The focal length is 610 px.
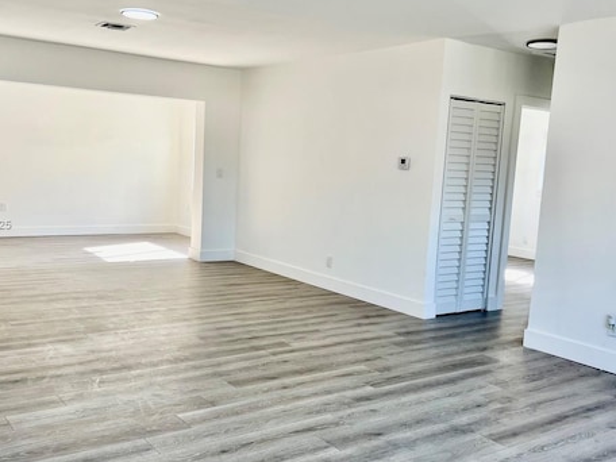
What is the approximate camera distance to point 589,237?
4.24m

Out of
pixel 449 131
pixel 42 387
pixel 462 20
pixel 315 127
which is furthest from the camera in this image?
pixel 315 127

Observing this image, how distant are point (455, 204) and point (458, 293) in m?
0.82

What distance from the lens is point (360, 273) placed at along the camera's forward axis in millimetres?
5859

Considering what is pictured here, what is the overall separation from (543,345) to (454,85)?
2.17 meters

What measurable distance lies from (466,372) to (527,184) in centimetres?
599

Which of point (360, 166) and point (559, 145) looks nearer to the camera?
point (559, 145)

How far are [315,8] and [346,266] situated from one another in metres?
2.69

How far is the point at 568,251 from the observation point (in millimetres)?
4359

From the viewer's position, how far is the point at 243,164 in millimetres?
7531

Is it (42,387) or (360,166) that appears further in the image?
(360,166)

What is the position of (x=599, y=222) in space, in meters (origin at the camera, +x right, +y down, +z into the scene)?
(1.94, -0.06, 4.19)

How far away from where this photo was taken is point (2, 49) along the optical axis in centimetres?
560

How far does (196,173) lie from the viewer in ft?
24.6

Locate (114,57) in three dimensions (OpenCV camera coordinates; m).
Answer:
(-2.05, -1.84, 6.28)

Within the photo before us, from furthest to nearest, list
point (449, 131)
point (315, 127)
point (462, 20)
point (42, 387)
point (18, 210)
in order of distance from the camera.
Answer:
point (18, 210) > point (315, 127) > point (449, 131) > point (462, 20) > point (42, 387)

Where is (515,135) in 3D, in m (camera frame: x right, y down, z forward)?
(1.88, -0.87, 5.64)

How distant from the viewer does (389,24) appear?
4514mm

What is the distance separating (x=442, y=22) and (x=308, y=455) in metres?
3.13

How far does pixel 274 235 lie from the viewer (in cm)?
705

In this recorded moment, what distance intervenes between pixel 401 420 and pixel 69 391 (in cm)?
179

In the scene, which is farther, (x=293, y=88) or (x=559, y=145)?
(x=293, y=88)

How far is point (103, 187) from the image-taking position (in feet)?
30.8
